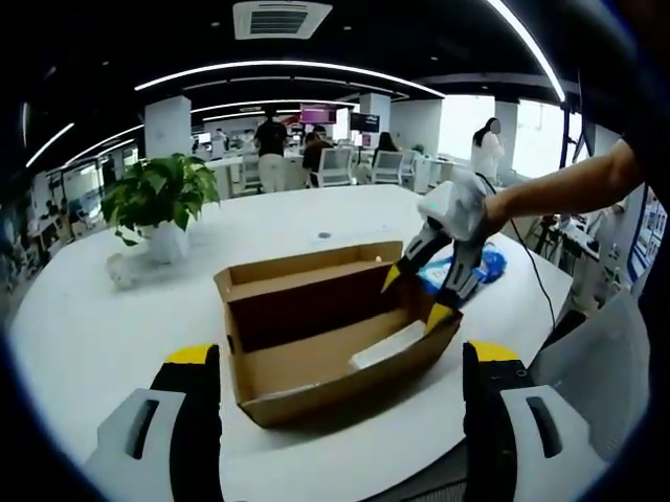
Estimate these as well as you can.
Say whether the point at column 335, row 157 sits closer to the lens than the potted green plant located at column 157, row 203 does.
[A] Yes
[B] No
[B] No
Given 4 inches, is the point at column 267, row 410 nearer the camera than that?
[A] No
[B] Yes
[A] No
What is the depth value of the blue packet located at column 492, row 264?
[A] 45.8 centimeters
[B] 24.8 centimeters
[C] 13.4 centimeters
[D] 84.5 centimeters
[A] 45.8 centimeters
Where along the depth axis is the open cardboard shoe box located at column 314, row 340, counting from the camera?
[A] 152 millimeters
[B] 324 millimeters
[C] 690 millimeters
[B] 324 millimeters
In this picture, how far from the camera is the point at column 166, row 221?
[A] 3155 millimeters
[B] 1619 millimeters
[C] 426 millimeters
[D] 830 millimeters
[C] 426 millimeters
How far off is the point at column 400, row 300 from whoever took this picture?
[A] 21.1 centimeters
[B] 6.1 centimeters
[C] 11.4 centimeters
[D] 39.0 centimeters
[D] 39.0 centimeters
